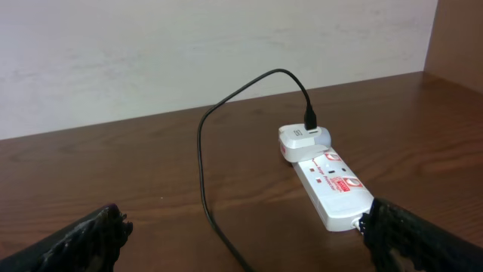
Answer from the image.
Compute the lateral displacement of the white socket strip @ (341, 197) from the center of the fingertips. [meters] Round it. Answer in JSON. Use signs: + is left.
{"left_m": -0.12}

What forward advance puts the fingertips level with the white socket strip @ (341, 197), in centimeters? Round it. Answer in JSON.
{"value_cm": 15}

